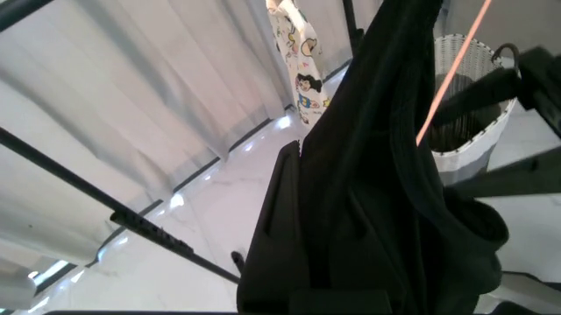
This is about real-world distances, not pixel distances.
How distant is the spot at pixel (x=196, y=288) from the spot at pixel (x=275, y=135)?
Just about 0.90 m.
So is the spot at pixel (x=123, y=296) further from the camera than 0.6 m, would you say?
Yes
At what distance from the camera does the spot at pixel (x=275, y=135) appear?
About 1.69 m from the camera.
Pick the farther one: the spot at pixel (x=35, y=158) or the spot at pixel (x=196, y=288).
It would be the spot at pixel (x=196, y=288).
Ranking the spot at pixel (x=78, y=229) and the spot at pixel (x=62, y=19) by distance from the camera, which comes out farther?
Farther: the spot at pixel (x=78, y=229)
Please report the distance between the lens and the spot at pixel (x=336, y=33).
The camera is 1.65 m from the spot at pixel (x=336, y=33).
